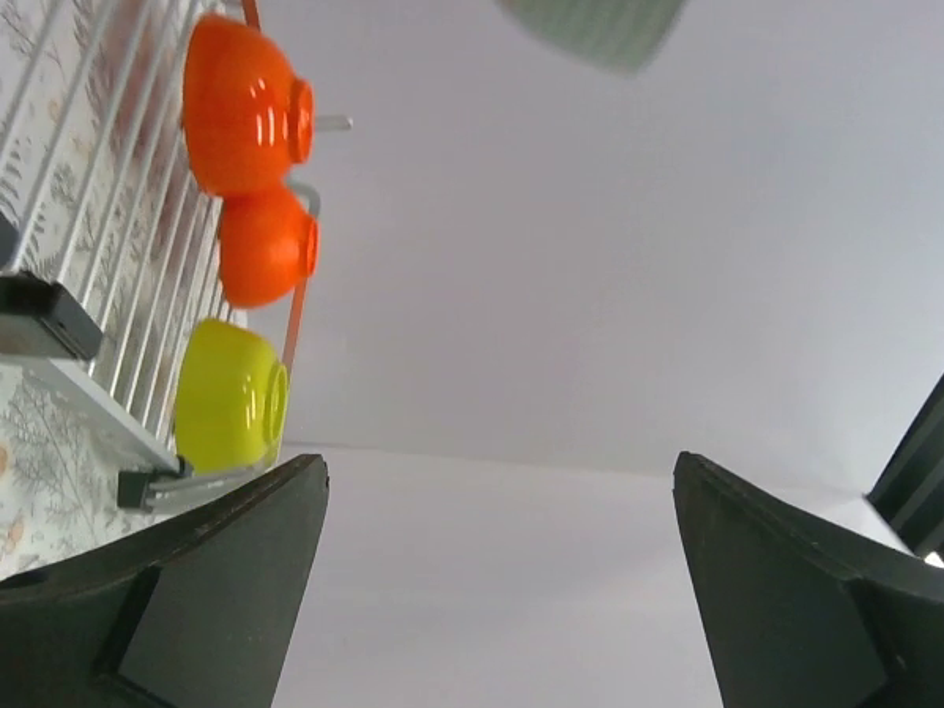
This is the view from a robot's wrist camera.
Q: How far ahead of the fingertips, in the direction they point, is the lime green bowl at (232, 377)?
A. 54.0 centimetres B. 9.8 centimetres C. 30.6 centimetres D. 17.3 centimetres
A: D
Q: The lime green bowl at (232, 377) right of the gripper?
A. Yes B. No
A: B
